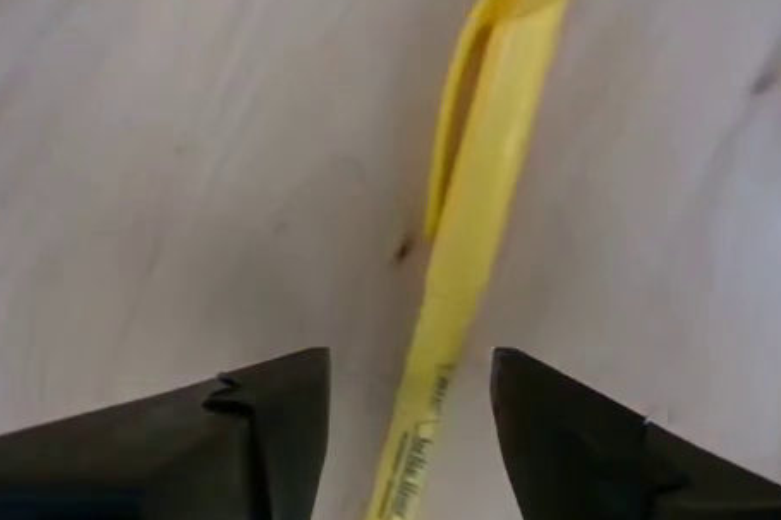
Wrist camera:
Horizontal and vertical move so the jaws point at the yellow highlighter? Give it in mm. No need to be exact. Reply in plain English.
Approximately 20 millimetres right and 65 millimetres up.

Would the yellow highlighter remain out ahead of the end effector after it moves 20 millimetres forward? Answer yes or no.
No.

